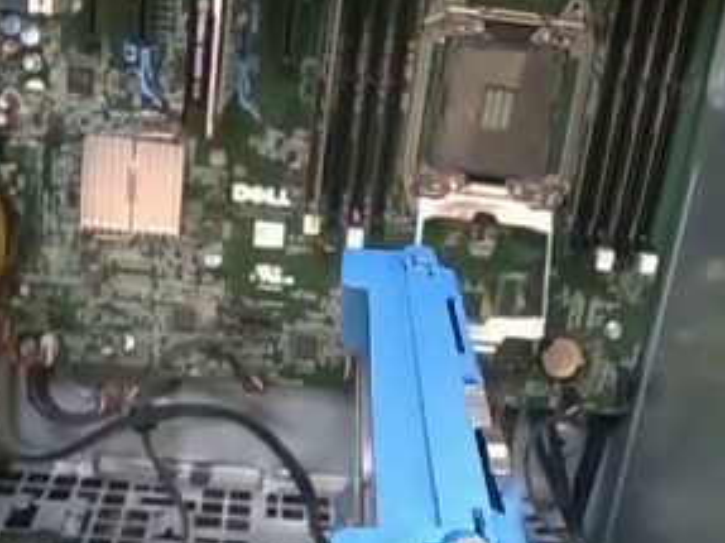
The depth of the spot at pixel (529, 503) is 53.9 centimeters.
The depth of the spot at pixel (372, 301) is 22.1 centimeters.
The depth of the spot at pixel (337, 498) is 50.6 centimeters.
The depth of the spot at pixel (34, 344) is 47.3 centimeters.
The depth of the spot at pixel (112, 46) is 43.3 centimeters.
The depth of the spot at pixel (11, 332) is 44.7 centimeters.
